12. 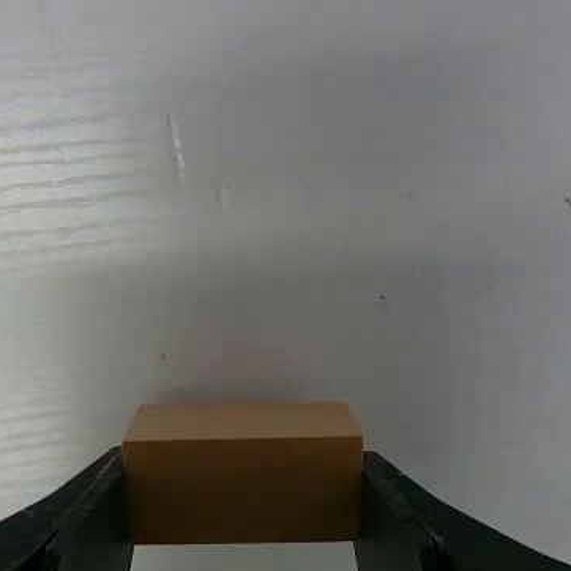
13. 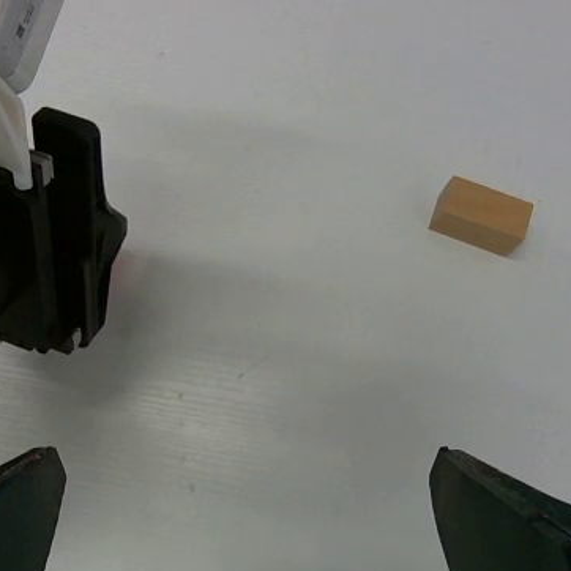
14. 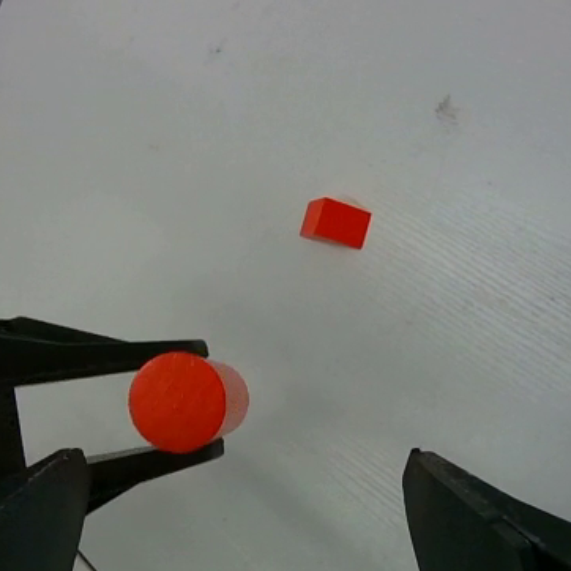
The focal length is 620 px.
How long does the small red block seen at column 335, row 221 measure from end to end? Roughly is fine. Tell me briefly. Around 43 millimeters, longest side.
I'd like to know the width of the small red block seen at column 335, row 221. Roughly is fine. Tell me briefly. Approximately 26 millimeters.
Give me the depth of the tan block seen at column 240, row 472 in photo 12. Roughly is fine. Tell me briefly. 127 millimeters.
